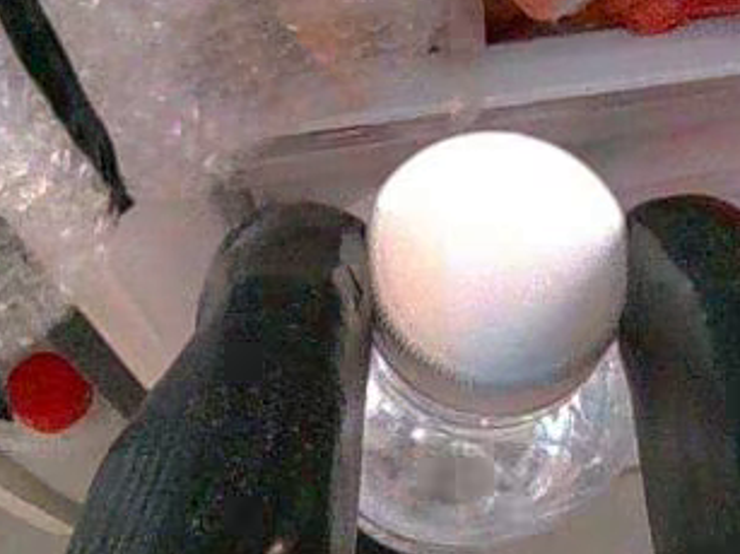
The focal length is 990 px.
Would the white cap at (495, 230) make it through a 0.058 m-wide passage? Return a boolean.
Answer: true
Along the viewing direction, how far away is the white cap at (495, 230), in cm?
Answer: 9.4
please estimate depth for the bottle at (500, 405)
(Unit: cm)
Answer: 9.4
